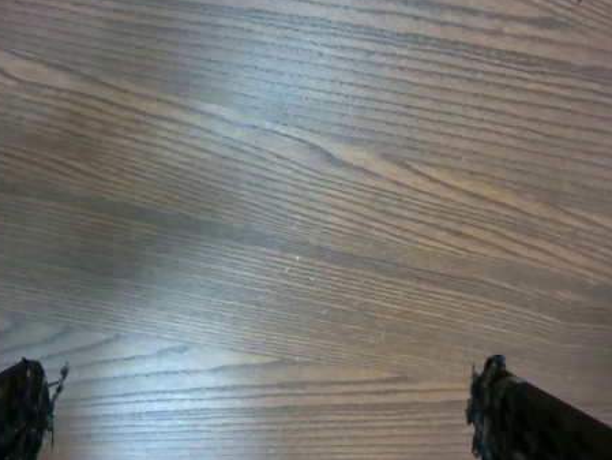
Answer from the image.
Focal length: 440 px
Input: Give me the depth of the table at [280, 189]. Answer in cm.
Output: 29.6 cm.
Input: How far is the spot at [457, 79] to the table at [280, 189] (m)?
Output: 0.142 m.
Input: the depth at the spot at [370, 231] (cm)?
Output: 32.3 cm.
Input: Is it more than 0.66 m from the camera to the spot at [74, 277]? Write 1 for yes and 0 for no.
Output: 0
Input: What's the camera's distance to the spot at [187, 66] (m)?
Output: 0.260 m.
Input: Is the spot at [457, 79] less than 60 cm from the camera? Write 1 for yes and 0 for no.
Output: 1
